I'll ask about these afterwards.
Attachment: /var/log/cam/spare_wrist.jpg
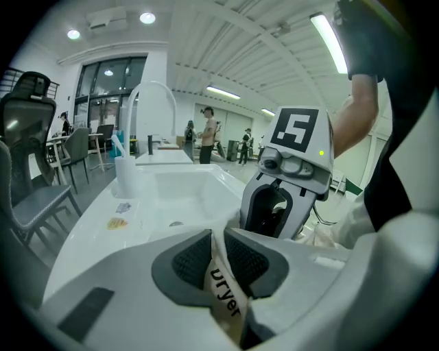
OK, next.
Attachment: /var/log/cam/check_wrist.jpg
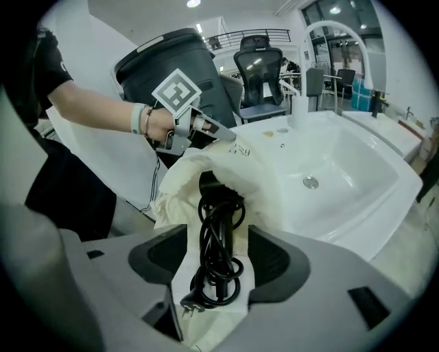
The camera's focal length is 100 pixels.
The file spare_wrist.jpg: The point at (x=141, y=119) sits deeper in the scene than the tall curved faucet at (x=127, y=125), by 301.4 centimetres.
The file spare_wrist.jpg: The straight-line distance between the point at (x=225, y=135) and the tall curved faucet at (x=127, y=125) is 510.4 centimetres.
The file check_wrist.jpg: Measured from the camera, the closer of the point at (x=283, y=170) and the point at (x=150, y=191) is the point at (x=283, y=170).
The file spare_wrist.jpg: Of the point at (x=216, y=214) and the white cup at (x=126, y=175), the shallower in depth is the white cup at (x=126, y=175).
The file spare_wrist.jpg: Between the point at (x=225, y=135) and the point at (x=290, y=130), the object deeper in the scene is the point at (x=225, y=135).
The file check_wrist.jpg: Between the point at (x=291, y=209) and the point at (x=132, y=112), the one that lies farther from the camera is the point at (x=291, y=209).
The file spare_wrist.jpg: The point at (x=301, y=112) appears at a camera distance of 9.1 centimetres.
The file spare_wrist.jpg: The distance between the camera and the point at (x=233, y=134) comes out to 501.1 centimetres.
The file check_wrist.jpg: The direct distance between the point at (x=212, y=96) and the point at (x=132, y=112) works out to 46.3 centimetres.
